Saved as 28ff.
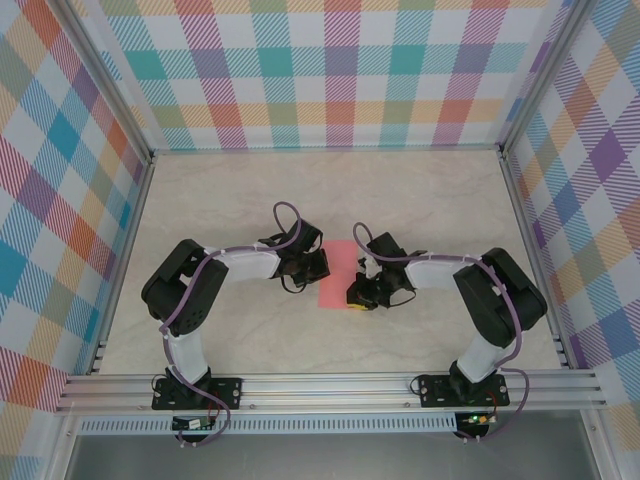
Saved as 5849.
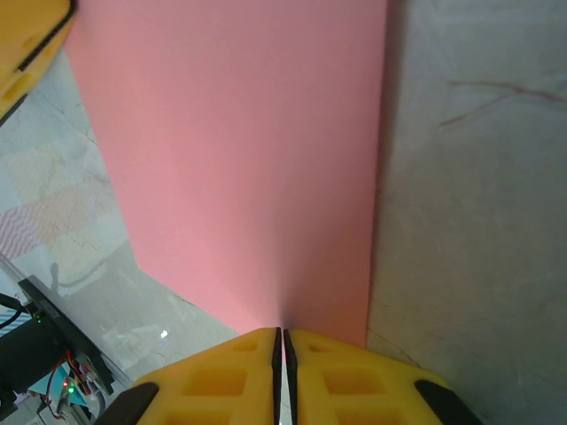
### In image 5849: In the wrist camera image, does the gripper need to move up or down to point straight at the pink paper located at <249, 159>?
up

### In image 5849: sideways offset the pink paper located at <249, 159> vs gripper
0.8 centimetres to the left

